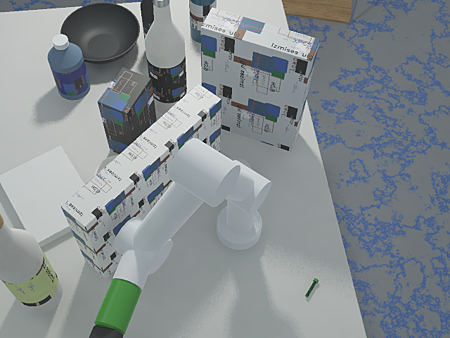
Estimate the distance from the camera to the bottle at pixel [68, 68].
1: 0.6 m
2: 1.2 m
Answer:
2
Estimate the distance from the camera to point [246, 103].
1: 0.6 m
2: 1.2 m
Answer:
2
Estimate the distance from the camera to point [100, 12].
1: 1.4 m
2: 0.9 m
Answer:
1
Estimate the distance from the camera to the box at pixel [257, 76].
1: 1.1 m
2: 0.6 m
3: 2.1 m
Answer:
1
